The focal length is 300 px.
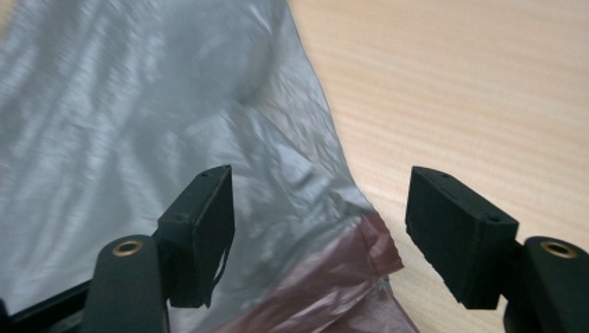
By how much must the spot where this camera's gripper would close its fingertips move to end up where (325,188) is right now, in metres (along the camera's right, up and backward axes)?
(0.010, -0.006, -0.063)

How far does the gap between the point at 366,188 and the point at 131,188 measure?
139 millimetres

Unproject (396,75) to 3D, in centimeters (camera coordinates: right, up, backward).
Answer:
(7.6, 6.7, -22.2)

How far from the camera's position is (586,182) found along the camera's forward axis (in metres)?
0.17

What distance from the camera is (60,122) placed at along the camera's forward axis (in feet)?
0.67

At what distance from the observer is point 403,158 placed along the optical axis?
185 millimetres

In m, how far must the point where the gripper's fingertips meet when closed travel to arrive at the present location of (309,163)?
0.07

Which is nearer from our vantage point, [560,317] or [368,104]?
[560,317]

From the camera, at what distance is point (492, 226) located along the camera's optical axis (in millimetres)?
64

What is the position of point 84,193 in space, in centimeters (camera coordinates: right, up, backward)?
(-12.4, -1.6, -17.7)

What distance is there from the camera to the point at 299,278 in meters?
0.15

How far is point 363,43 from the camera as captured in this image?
0.793 feet

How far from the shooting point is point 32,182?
182mm

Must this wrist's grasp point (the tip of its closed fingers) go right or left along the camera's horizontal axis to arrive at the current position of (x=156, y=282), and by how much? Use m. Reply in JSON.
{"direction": "left", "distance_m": 0.033}

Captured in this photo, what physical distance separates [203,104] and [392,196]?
0.14 metres

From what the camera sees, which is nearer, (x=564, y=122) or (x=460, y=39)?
(x=564, y=122)

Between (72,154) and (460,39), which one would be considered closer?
(72,154)

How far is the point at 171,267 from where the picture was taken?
0.217 ft

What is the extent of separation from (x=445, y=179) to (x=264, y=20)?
0.22 metres

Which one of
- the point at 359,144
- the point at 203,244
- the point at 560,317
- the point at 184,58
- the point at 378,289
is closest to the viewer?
the point at 560,317

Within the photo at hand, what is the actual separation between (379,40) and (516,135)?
12.1 cm

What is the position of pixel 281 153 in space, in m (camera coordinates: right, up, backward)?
(-0.008, 0.008, -0.188)

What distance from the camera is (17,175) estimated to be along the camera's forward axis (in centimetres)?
18.5

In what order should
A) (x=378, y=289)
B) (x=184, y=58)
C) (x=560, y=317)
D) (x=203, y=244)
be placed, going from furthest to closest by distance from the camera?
(x=184, y=58), (x=378, y=289), (x=203, y=244), (x=560, y=317)

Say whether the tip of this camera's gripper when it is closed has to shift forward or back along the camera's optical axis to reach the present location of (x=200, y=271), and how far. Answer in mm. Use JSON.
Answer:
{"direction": "back", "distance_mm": 43}

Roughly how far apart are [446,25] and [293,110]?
6.20 inches

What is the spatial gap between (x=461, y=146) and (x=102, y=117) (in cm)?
23.9
